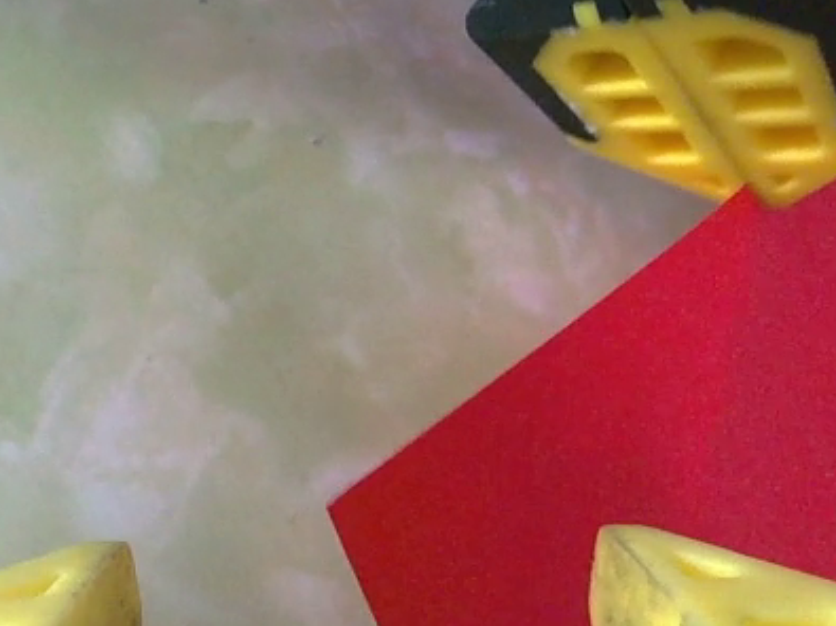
1. Is the gripper going to be short of the red paper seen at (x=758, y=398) even after moving 0.02 m in the direction it points? Return a boolean.
true
2. Left or right: where is the red paper relative to the jaws? Use a full sentence.
With respect to the fingers, the red paper is located on the right.
